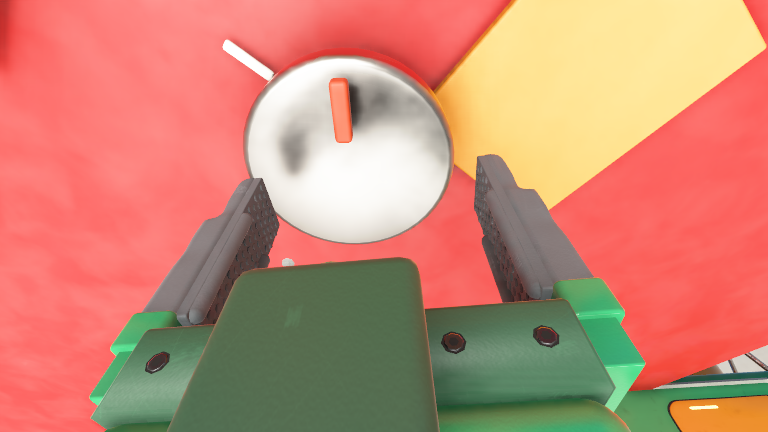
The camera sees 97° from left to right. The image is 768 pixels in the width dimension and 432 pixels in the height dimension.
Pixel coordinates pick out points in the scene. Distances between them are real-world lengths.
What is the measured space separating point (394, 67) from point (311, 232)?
0.341 ft

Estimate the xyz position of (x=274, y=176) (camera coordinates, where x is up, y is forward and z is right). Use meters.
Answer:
(0.021, 0.179, -0.058)

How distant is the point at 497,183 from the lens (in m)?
0.127

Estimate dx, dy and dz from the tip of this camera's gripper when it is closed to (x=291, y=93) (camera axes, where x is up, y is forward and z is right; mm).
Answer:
(44, -5, -36)

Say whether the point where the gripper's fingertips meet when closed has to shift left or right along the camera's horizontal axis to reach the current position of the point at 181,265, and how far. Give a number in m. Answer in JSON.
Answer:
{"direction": "left", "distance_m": 0.059}

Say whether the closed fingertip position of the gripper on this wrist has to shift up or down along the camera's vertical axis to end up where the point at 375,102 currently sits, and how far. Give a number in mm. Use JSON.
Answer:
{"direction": "up", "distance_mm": 41}

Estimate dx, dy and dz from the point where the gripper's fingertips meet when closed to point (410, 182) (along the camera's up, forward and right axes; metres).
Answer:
(0.007, 0.024, 0.020)

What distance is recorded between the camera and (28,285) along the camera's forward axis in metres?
0.297

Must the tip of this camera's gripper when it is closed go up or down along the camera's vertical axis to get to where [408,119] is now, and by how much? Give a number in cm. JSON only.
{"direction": "up", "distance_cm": 3.5}

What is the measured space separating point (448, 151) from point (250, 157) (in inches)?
3.95

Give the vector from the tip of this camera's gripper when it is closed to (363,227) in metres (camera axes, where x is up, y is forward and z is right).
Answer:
(-0.018, 0.042, -0.006)

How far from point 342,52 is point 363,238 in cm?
10.3

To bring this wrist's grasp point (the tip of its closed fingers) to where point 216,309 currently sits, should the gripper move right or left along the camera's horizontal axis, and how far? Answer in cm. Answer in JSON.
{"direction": "left", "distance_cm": 4.7}

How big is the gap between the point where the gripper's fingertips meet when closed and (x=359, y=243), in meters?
0.058

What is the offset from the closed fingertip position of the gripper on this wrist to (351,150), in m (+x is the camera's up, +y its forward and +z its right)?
(0.022, 0.012, -0.011)

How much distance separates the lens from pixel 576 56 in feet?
0.584

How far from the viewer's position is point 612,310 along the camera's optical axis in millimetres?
78

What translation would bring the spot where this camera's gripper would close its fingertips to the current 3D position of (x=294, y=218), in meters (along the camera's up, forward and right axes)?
(-0.012, 0.038, -0.046)

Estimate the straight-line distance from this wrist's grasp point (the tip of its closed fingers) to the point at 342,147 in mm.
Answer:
30

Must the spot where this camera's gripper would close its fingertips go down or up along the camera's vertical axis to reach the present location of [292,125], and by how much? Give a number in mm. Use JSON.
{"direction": "up", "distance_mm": 32}
